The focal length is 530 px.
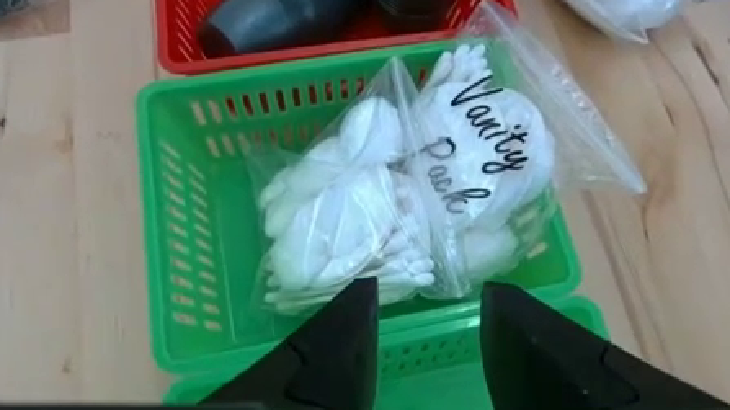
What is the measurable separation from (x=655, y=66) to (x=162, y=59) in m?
0.257

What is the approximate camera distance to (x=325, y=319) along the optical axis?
84 mm

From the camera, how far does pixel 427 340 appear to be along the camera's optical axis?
0.608ft

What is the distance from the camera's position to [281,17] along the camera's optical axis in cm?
24.5

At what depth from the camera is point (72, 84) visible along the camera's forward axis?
0.904 ft

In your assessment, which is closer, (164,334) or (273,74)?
(164,334)

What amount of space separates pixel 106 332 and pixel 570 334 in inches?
8.48

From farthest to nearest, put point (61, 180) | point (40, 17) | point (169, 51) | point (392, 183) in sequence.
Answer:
point (40, 17) → point (61, 180) → point (169, 51) → point (392, 183)

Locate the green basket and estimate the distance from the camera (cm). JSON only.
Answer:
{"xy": [201, 221], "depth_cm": 23.6}

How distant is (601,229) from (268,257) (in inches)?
6.34

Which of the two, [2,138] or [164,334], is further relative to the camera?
[2,138]

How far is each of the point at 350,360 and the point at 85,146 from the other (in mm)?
242

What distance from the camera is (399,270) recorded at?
18.9 cm

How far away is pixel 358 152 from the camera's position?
203 mm

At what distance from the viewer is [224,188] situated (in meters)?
0.254

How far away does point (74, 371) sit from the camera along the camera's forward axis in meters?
0.228

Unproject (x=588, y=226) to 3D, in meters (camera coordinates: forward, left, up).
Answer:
(0.258, -0.110, -0.010)

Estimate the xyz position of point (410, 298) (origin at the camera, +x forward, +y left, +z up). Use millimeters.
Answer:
(197, -17, -34)
